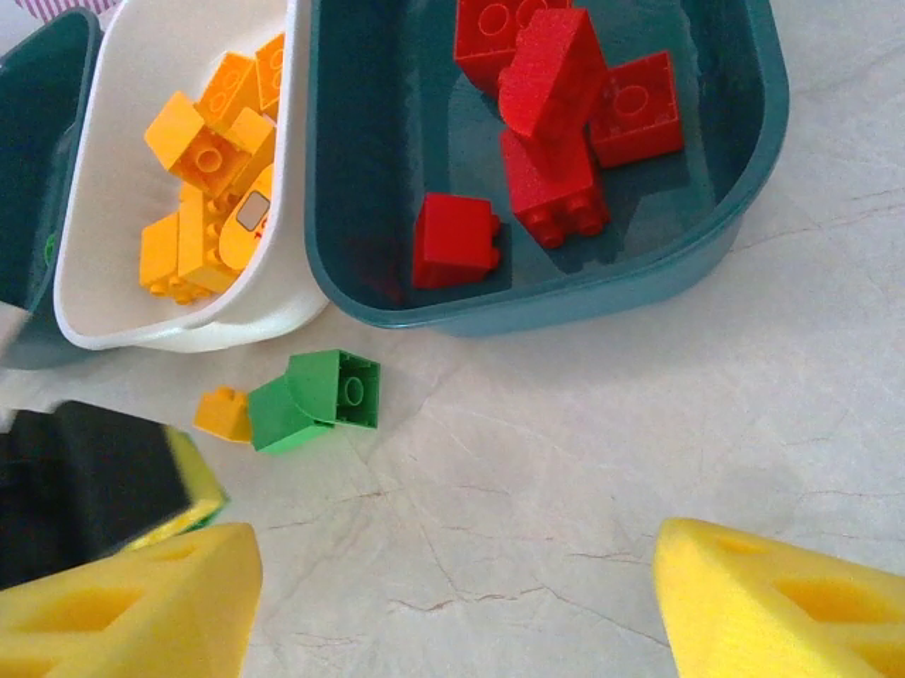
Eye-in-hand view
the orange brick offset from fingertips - Left: 4.0 inches, up: 0.3 inches and forward: 8.5 inches
